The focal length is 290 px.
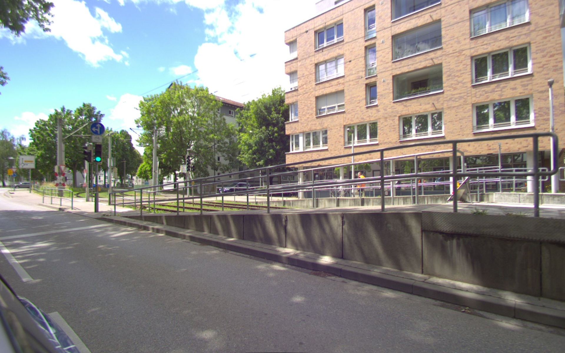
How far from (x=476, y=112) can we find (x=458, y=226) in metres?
17.5

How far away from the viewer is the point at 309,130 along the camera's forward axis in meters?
25.2

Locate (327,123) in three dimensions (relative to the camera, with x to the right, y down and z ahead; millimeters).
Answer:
(4059, -4078, 23889)

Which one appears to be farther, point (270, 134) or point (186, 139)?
point (186, 139)

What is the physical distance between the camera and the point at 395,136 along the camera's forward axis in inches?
796

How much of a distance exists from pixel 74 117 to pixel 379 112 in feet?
165

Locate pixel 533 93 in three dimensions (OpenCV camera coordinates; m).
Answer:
(13.53, -4.25, 15.54)

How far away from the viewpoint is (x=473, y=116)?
57.2 ft

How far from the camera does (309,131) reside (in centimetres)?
2544

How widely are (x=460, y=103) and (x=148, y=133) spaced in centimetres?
3274

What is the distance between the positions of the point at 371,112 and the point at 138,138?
28.6 metres

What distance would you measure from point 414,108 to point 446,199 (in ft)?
31.5

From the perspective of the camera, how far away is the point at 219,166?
41.0 m

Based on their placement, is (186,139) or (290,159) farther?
(186,139)

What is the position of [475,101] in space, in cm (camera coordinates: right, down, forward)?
(1153, -421, 1716)

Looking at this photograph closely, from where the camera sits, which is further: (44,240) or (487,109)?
(487,109)

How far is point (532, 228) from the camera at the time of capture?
3.14m

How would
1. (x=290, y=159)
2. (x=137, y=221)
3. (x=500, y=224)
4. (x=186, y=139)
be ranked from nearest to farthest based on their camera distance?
(x=500, y=224) < (x=137, y=221) < (x=290, y=159) < (x=186, y=139)

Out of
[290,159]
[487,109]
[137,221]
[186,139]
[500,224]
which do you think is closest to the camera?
[500,224]

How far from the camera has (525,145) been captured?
15.7 metres

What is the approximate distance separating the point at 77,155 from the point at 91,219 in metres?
46.7

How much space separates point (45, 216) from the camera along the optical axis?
13.3 metres

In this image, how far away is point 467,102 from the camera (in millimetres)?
17390
